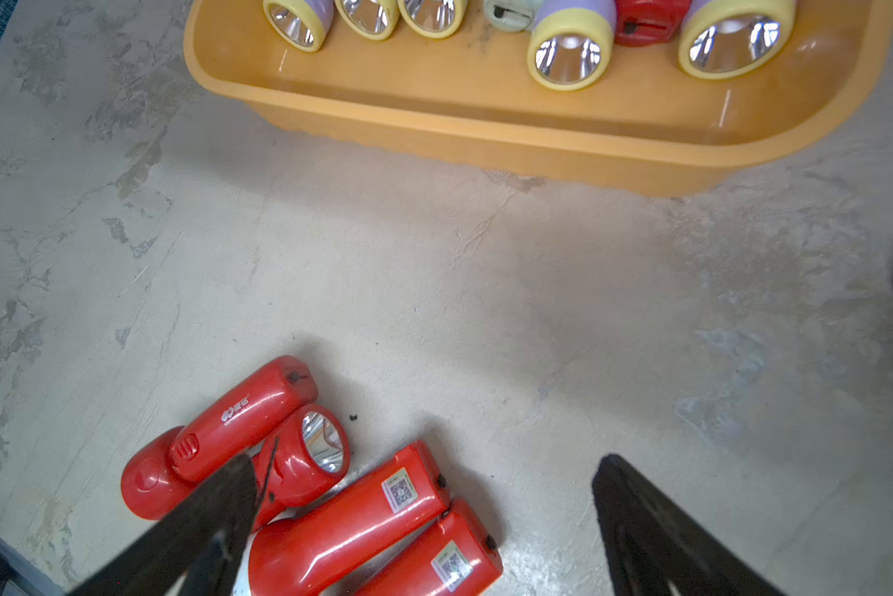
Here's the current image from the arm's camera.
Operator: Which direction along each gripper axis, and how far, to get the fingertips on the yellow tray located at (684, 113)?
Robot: 151 millimeters right, then 78 millimeters up, then 165 millimeters forward
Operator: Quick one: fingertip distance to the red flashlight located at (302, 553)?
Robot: 142 millimeters
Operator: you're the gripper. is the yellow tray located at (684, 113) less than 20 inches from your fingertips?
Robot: yes
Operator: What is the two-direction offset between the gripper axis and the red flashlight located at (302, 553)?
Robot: 67 millimeters left, then 117 millimeters down
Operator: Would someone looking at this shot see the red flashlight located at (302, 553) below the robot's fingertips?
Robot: yes
